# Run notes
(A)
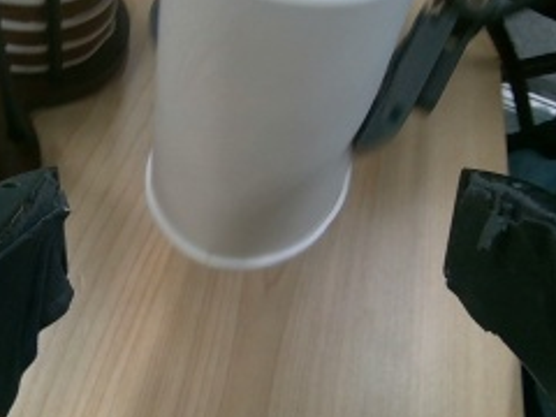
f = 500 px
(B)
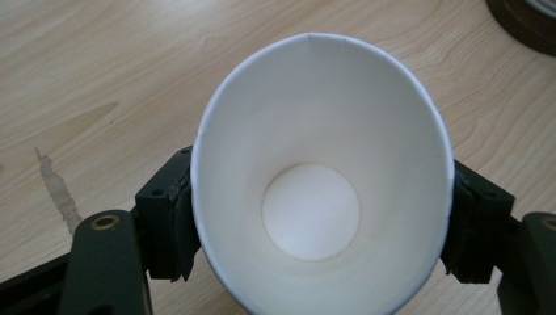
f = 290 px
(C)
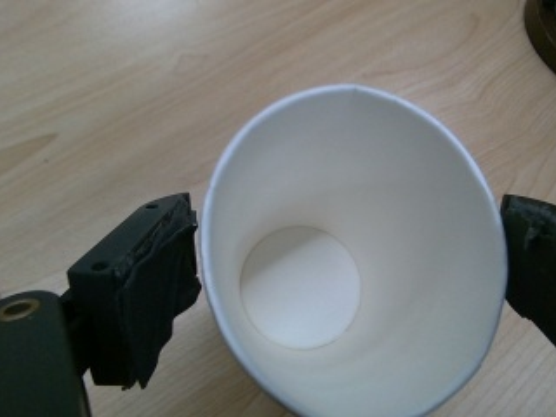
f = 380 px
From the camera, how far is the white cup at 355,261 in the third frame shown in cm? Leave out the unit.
16.4
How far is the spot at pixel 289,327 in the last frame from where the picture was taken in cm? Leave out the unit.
15.6
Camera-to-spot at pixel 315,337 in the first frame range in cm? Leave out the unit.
23.1
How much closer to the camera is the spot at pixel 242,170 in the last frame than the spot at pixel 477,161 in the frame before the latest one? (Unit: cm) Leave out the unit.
9.3
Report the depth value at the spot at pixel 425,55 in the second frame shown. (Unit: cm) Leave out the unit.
20.4
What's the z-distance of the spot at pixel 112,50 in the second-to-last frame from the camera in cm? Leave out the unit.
19.1
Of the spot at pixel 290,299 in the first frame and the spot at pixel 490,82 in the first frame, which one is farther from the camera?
spot at pixel 490,82 in the first frame
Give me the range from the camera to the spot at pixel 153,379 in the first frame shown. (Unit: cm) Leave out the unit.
19.9
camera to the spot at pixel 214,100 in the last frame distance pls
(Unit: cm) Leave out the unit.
19.6
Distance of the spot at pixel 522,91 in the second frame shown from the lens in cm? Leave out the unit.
19.9
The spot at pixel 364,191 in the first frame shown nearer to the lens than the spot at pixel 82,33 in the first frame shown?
no
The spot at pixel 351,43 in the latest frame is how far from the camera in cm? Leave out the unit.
21.7
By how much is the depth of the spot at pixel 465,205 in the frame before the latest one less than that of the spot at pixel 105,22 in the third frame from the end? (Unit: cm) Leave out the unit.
16.4
